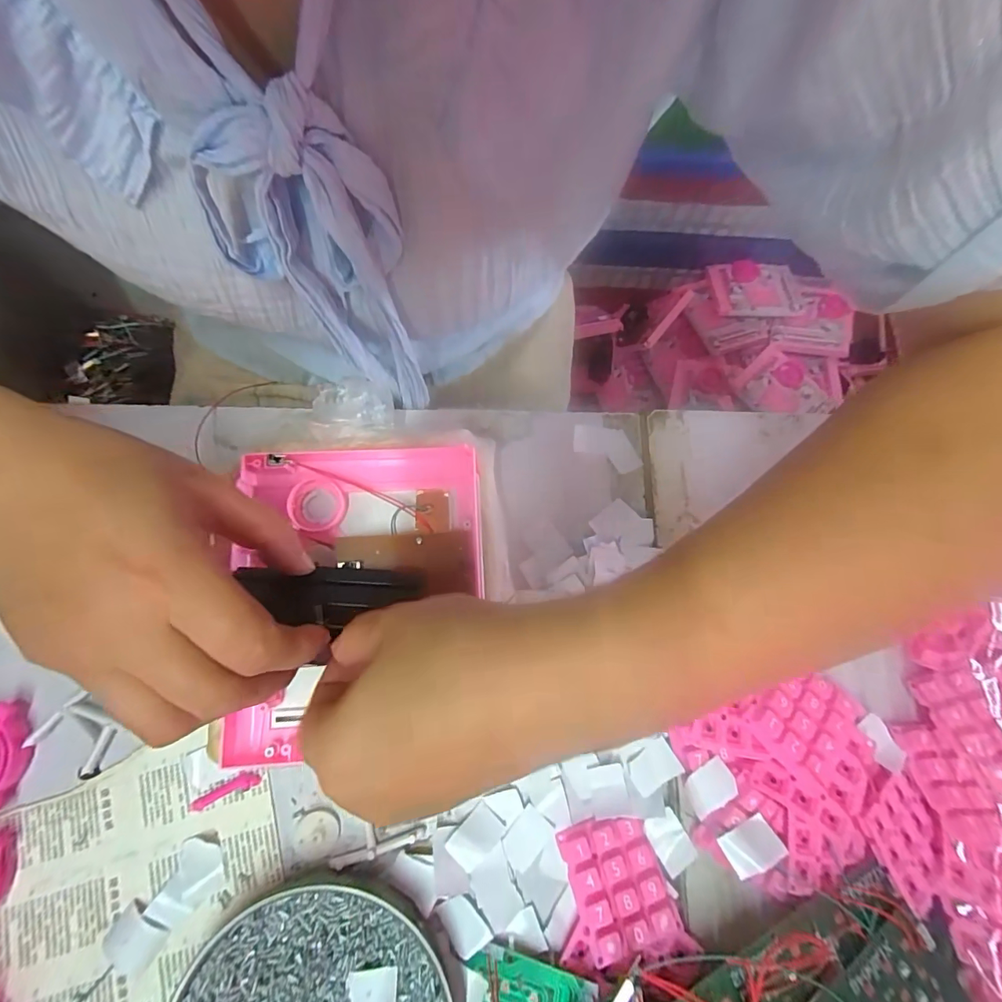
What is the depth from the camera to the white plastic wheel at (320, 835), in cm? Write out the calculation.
Edges: (317, 807), (317, 861)
Actual size across the view ≈ 3.0 cm
Apparent size = 861 - 807 = 54 px
Focal length ≈ 460 px
Distance from the camera = focal length · actual size / apparent size = 460 · 3.0 / 54 = 25.6 cm
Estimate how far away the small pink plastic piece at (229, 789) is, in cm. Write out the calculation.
Edges: (188, 808), (262, 774)
Actual size across the view ≈ 4.5 cm
Apparent size = √((262 - 188)² + (808 - 774)²) = 81 px
Distance from the camera = focal length · actual size / apparent size = 460 · 4.5 / 81 = 25.6 cm
